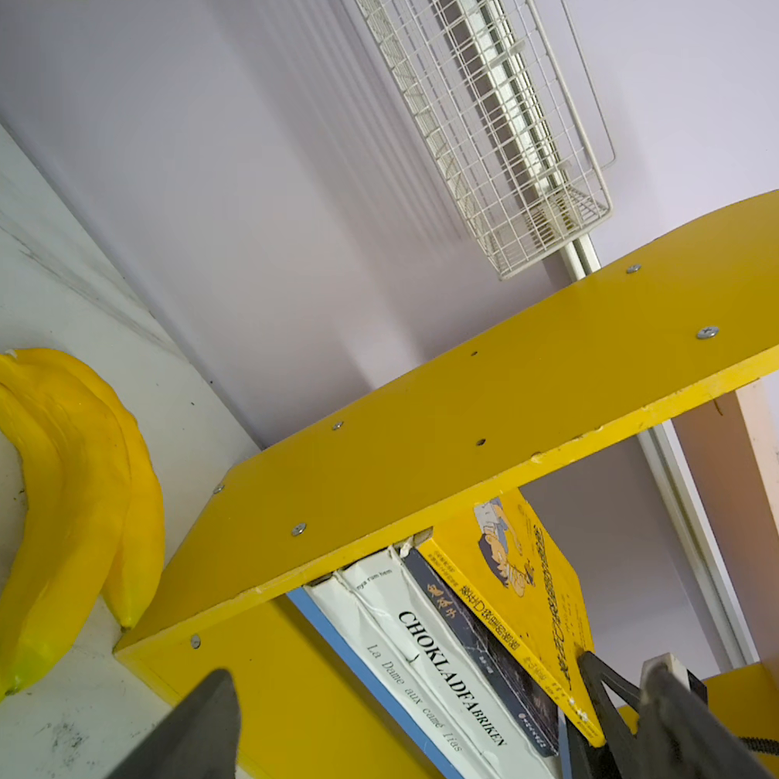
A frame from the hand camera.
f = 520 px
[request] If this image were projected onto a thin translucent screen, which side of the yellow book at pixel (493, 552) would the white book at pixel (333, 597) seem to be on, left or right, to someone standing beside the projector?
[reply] left
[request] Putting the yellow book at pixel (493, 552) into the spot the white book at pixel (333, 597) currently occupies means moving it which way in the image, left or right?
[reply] left
